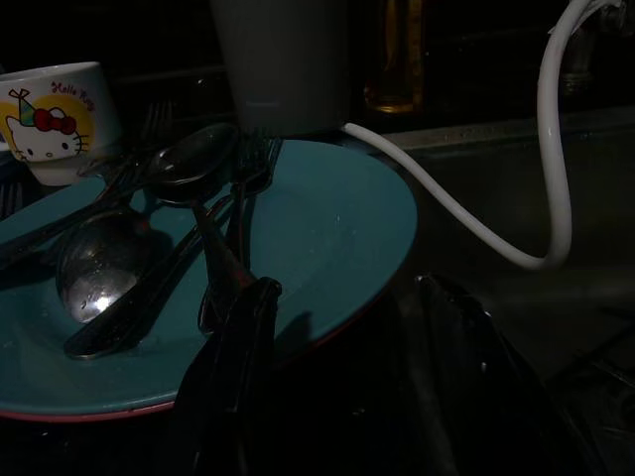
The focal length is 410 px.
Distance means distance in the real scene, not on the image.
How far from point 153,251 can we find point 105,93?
194mm

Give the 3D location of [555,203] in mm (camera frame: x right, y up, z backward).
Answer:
(142, 19, -236)

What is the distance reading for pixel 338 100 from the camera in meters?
0.369

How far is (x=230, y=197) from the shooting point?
0.244m

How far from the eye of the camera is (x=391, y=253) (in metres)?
0.160

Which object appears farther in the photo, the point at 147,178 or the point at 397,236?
the point at 147,178

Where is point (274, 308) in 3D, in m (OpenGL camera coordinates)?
(-0.010, -0.018, -0.099)

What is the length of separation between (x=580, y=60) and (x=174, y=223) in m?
0.431

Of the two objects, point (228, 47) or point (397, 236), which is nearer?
point (397, 236)

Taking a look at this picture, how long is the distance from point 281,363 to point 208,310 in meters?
0.056

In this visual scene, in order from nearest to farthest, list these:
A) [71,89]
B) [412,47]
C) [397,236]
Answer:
[397,236], [71,89], [412,47]

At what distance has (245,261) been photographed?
199mm

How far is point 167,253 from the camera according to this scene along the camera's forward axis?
0.204 meters

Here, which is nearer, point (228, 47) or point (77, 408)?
point (77, 408)

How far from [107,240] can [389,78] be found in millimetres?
309

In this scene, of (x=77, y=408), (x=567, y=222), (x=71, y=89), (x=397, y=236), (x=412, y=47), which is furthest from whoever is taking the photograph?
(x=412, y=47)

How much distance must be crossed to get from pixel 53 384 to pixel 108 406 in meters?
0.030

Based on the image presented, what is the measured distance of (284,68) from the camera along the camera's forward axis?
335 millimetres

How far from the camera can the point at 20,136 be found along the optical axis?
0.301 m

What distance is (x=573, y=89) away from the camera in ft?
1.367

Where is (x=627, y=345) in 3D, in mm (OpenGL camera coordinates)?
(331, -116, -420)

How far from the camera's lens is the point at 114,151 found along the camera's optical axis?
13.25 inches
